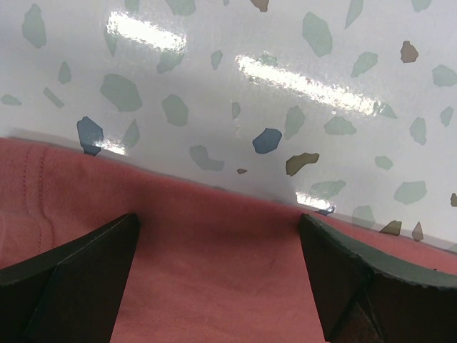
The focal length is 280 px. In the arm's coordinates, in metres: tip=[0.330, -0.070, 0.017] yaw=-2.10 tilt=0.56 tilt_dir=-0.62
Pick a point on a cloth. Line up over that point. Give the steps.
Cloth: at (218, 273)
Going straight down, the gripper lands at: (217, 218)
Error right in the picture ≈ 0.000 m
Error up in the picture ≈ -0.035 m
Picture right, in the arm's axes = (cos(yaw), sin(yaw)) = (cos(-2.10), sin(-2.10)) = (-0.505, -0.863)
Picture up, in the arm's axes = (-sin(yaw), cos(yaw)) = (0.863, -0.505)
Move = error right × picture right + error up × picture up = 0.000 × (-0.505, -0.863) + (-0.035) × (0.863, -0.505) = (-0.030, 0.018) m
New position = tip + move = (0.330, -0.070) + (-0.030, 0.018) = (0.300, -0.052) m
Distance to move = √((-0.030)² + 0.018²) = 0.035 m
Lined up before the move (within 0.02 m)? 0.035 ≥ 0.02, so no
